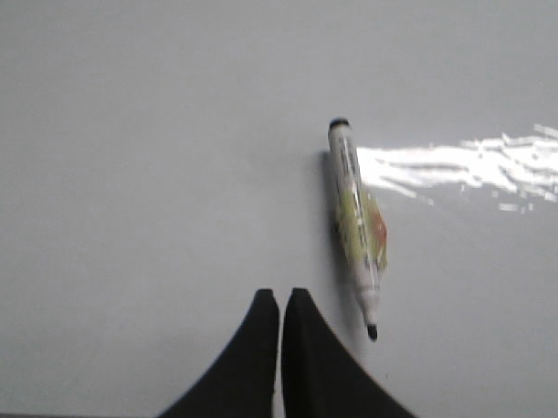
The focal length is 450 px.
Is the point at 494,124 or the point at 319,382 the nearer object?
the point at 319,382

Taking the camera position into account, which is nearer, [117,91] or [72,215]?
[72,215]

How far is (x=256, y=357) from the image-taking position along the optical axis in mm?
81

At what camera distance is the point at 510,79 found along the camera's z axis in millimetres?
320

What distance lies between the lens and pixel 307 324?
94 mm

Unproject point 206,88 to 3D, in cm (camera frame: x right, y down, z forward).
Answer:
(-5.2, -8.6, 32.2)

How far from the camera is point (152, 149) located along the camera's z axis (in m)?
0.305

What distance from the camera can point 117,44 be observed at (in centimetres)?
33.7

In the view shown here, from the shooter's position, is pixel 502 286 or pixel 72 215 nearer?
pixel 502 286

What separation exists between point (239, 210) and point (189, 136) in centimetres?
6.6

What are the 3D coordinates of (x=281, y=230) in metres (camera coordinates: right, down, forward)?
(0.002, 0.013, 0.283)

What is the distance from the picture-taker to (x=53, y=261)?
0.278 m

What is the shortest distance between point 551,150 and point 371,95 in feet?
0.406

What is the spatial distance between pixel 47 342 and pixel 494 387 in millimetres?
248

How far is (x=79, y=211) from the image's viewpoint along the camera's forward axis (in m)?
0.290

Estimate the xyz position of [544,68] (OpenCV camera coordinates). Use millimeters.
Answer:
(191, -101, 323)

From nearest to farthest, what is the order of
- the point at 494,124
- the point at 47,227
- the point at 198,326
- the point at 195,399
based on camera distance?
1. the point at 195,399
2. the point at 198,326
3. the point at 47,227
4. the point at 494,124

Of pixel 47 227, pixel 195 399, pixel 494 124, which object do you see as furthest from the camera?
pixel 494 124

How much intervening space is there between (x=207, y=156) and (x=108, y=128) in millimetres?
73

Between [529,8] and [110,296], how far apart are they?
0.361 metres

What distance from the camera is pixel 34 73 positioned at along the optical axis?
1.078 feet

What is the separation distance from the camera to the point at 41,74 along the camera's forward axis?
32.9 centimetres

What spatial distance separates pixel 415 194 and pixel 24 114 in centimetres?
27.3
